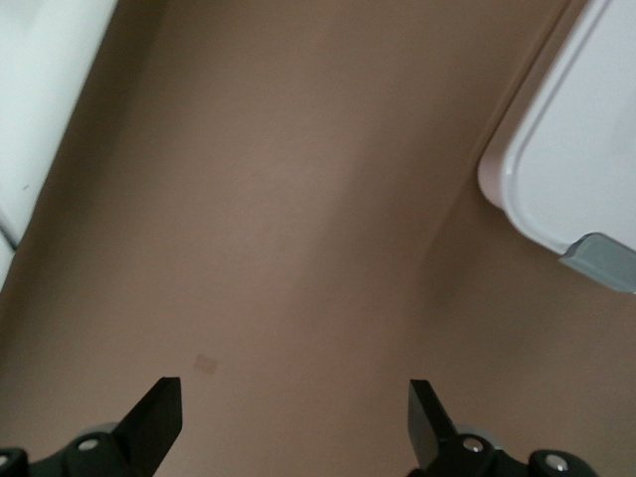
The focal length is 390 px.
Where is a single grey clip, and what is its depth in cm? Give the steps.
Pixel: (600, 259)
Opposite edges: (594, 281), (616, 240)
Apparent span = √((616 − 594)² + (281 − 240)²) = 47 px
Real span ≈ 3.8 cm
Depth = focal length × real span ÷ apparent span = 390 × 3.8 ÷ 47 = 31.5 cm
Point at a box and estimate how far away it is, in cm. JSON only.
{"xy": [572, 138], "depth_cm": 30.4}
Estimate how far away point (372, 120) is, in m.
0.441
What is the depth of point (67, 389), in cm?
51.5
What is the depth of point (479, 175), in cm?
43.7
